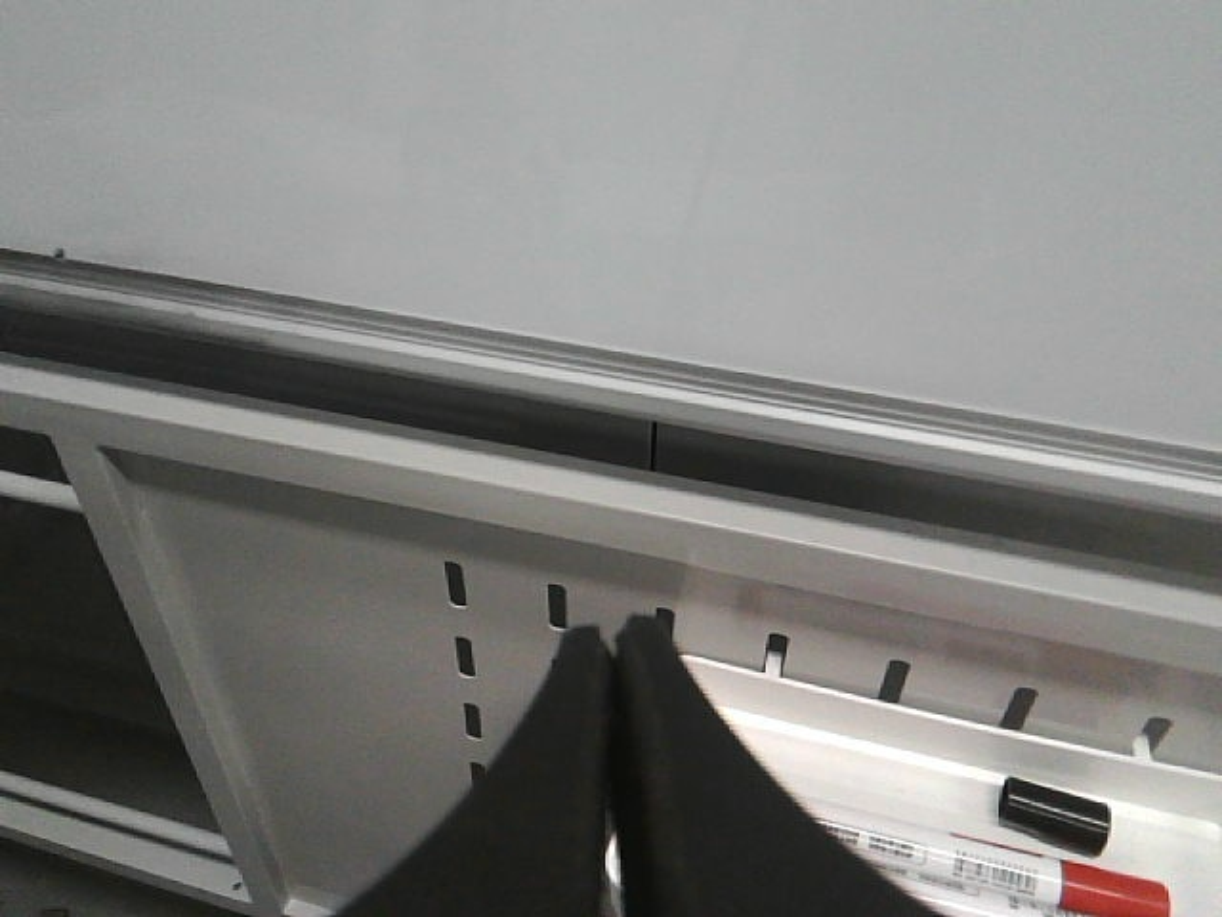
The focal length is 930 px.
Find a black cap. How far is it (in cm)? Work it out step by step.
Location: (1075, 822)
Opposite edges: (1046, 841), (1061, 792)
Span in the image = √((1061 - 1046)² + (841 - 792)²) = 51 px
Real span ≈ 1.7 cm
Depth = focal length · real span / span in the image = 930 · 1.7 / 51 = 31.0 cm
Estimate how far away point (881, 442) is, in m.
0.252
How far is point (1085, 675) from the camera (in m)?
0.301
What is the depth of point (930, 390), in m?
0.249
